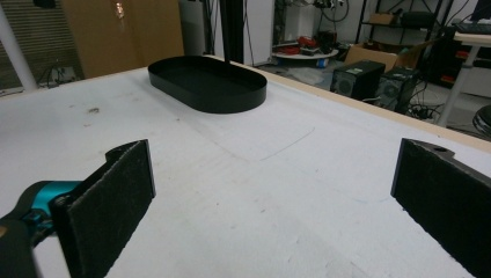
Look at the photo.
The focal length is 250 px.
farther item, pixel (424, 80) vs the tray at (232, 106): pixel (424, 80)
pixel (92, 42) depth (from camera) (feet): 5.4
pixel (58, 102) observed depth (feet): 1.5
nearest pick (pixel (228, 174), pixel (292, 53)): pixel (228, 174)
pixel (463, 15) range from camera (feet): 7.5
pixel (253, 38) depth (feet): 8.8
